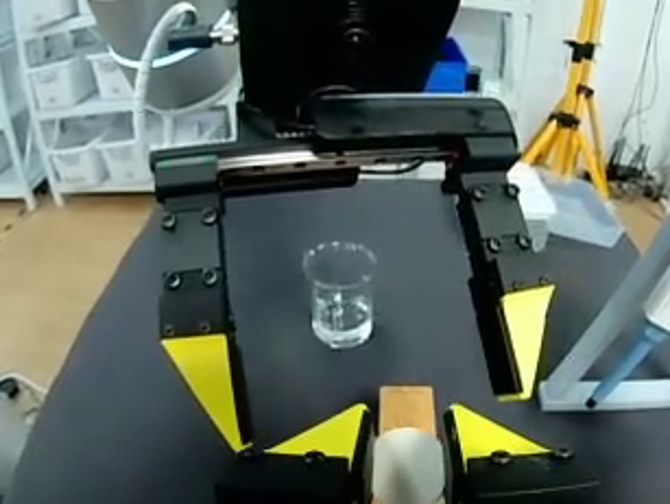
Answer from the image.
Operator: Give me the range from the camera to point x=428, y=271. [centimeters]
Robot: The estimated depth of point x=428, y=271 from the camera is 52.5 centimeters.
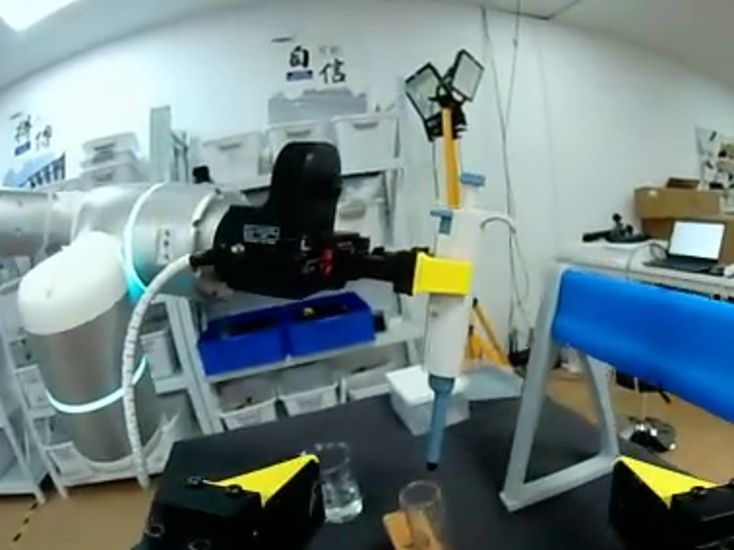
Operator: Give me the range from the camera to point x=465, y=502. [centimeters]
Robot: The estimated depth of point x=465, y=502 from the camera is 42.1 centimeters.
